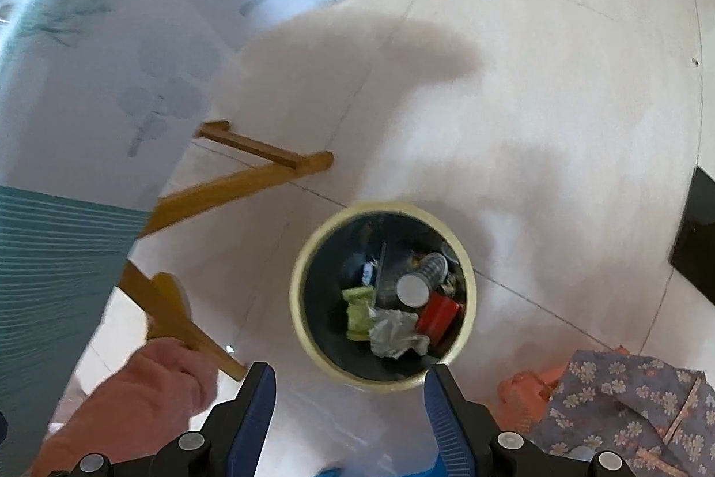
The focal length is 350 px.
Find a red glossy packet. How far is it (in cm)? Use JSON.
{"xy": [441, 316], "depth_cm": 58.3}
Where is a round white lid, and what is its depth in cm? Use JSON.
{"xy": [412, 289], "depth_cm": 56.0}
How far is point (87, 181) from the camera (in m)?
0.160
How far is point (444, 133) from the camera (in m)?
0.718
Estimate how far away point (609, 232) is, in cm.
59.6
